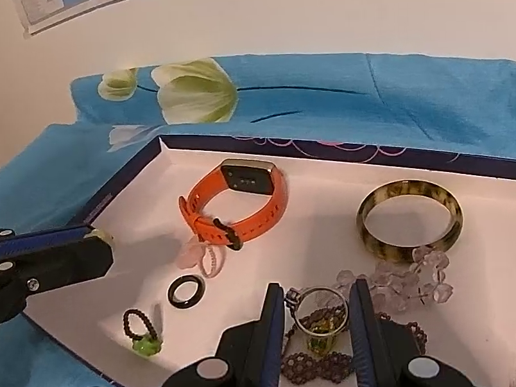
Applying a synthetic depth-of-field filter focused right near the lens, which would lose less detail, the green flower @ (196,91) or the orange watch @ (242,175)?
The orange watch.
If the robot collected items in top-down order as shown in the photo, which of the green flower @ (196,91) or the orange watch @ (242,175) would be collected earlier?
The green flower.
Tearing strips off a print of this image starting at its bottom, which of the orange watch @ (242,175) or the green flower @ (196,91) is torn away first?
The orange watch.
